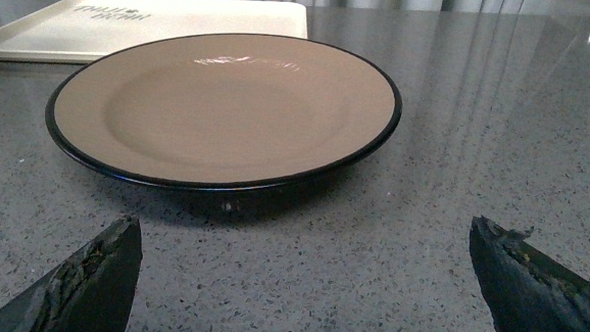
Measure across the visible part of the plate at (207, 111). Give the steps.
Actual size ≈ 20.8 cm
Edges: (46, 111), (400, 111)
Apparent size = 400 - 46 = 354 px
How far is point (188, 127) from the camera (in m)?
0.291
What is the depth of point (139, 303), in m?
0.183
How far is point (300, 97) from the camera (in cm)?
31.6
